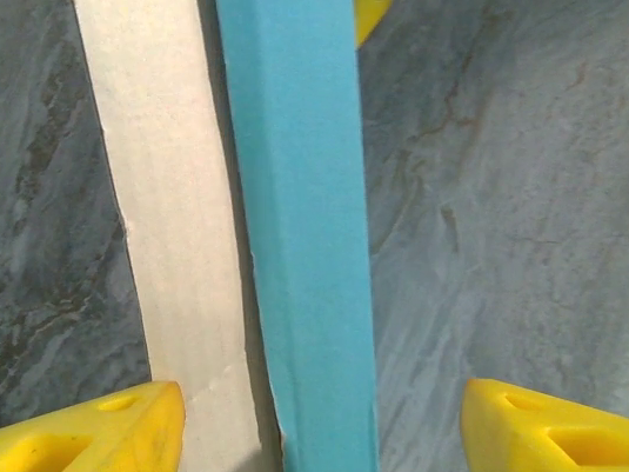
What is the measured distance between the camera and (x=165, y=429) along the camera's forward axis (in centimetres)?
8.5

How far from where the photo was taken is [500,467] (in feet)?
0.246

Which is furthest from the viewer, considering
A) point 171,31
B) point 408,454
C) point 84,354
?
point 84,354

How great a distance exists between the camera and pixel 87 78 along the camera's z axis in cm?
32.4

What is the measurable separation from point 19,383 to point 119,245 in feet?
0.455

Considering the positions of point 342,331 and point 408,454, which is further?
point 408,454

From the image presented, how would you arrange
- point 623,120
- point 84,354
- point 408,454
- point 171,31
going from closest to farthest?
point 171,31 < point 623,120 < point 408,454 < point 84,354

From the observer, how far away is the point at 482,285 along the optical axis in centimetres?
22.3

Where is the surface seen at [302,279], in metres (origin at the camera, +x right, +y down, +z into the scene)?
(-0.002, 0.009, 0.096)

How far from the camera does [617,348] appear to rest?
0.202 m

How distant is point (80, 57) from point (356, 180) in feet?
1.027

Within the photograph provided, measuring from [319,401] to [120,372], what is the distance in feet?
0.802

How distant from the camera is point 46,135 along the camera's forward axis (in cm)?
33.7

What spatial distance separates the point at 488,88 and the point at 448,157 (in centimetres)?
3.8

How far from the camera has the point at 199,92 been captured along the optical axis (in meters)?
0.087

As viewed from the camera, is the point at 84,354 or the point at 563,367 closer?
the point at 563,367

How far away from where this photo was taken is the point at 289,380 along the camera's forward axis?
0.101 m

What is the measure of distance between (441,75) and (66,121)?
0.859ft

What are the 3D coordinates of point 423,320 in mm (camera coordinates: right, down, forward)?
(55, 43, 233)

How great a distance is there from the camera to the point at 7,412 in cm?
34.2

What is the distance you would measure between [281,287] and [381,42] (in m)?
0.193

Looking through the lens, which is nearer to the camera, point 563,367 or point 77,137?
point 563,367

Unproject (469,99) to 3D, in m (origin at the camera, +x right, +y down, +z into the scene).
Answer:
(0.077, -0.068, 0.228)
